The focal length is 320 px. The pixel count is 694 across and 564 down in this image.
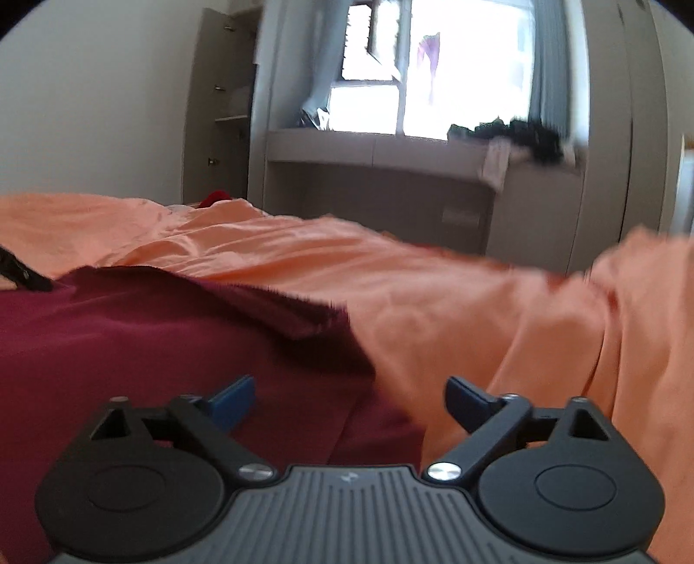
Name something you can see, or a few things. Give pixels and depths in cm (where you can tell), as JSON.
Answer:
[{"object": "rumpled duvet", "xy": [477, 303], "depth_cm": 27.6}, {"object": "garment", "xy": [130, 329]}]

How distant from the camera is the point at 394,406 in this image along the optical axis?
192 mm

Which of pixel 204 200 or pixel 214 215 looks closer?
pixel 214 215

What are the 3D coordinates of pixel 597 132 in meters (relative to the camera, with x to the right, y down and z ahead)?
(1.235, -0.859, 1.078)

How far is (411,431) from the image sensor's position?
0.174 metres

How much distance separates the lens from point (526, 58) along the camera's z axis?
5.311 feet

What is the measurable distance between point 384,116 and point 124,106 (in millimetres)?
1783

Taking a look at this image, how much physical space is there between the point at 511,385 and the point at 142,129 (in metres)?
2.114

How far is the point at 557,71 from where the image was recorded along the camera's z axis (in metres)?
1.313

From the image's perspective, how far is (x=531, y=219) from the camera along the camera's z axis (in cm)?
137.7

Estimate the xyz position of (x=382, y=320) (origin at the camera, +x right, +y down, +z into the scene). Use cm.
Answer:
(2.7, 1.4, 28.0)

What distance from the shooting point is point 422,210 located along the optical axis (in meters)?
2.057

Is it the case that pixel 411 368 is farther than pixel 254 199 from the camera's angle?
No

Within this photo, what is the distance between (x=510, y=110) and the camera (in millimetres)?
1768

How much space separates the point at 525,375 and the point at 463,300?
110 mm

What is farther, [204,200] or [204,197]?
[204,197]

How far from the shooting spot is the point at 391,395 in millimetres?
199

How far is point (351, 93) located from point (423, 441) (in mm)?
2555
